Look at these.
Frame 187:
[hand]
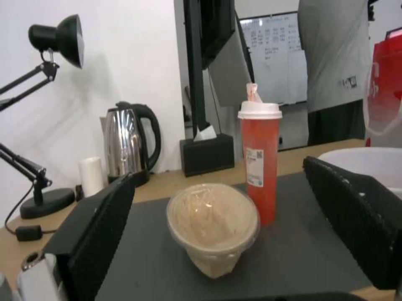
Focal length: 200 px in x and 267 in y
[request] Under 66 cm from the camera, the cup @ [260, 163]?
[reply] Yes.
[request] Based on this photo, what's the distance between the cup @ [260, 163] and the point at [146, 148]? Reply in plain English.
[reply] Best guess: 51.2 cm.
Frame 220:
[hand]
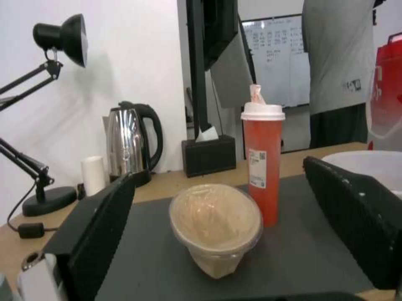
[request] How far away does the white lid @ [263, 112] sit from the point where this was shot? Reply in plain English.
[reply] The camera is 38.2 cm from the white lid @ [263, 112].
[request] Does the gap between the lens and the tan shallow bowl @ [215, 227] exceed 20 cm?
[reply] Yes.
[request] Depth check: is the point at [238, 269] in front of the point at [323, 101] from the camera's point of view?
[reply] Yes.
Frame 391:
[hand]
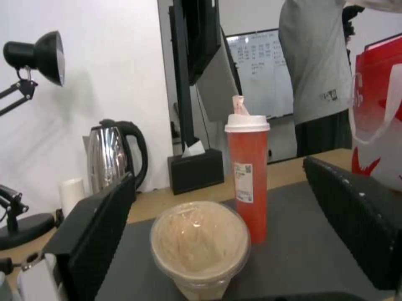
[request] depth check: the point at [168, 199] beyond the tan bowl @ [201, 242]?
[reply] Yes.
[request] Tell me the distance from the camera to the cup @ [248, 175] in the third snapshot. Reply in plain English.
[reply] Around 38.0 cm.
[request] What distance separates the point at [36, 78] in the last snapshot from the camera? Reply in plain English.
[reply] About 74.7 cm.
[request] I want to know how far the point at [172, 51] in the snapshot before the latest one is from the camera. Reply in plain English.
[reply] Roughly 82.3 cm.
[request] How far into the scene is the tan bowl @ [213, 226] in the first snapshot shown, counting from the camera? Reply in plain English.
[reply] Its depth is about 39.3 cm.
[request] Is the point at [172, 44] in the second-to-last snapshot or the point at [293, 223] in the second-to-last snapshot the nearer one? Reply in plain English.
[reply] The point at [293, 223] in the second-to-last snapshot, I think.
